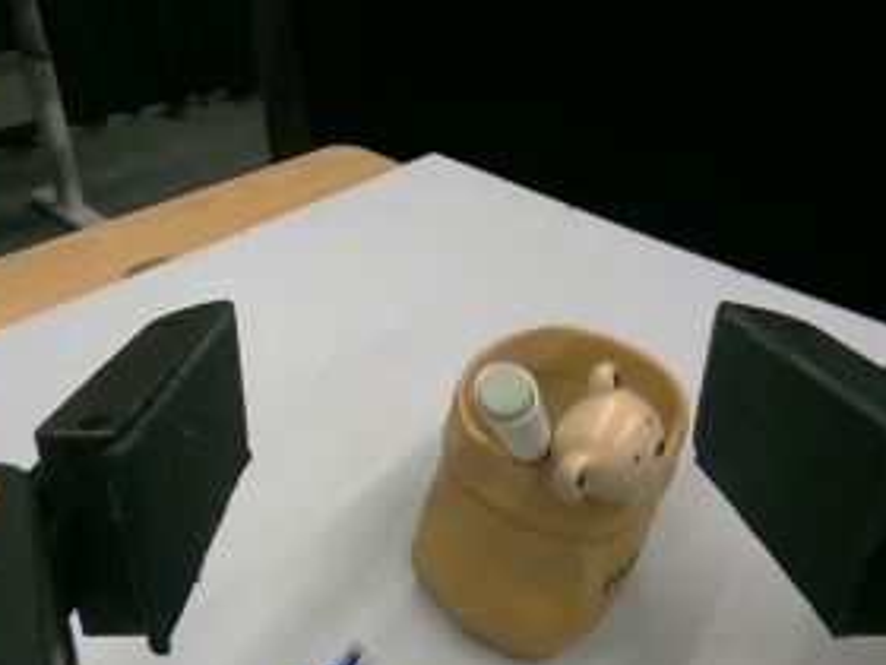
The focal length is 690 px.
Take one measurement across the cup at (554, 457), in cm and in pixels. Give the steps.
Real size ≈ 10.8 cm
Edges: (492, 645), (596, 333)
Apparent size = sqrt((596 - 492)^2 + (645 - 333)^2) = 329 px
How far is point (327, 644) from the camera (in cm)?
22.2
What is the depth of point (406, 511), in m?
0.27
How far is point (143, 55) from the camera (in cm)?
215.6
